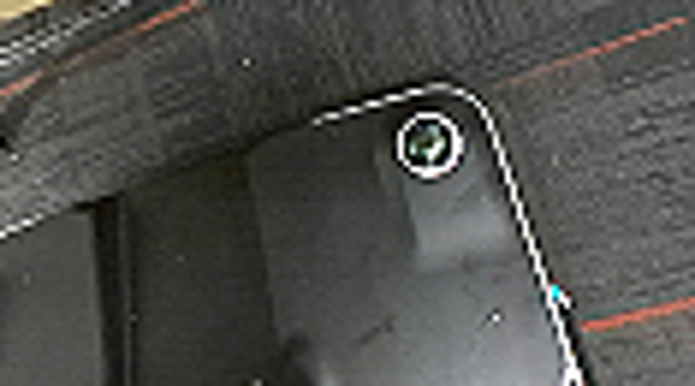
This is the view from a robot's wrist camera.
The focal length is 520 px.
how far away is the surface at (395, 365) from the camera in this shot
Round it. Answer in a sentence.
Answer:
The distance from the camera to the surface at (395, 365) is 17in.
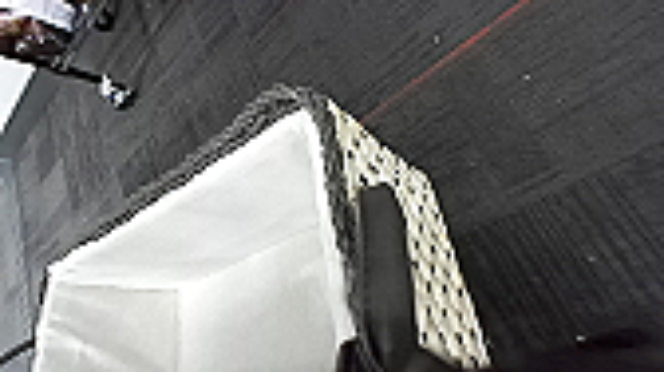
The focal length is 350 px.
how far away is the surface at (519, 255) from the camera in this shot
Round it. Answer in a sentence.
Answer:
The distance from the camera to the surface at (519, 255) is 18in.
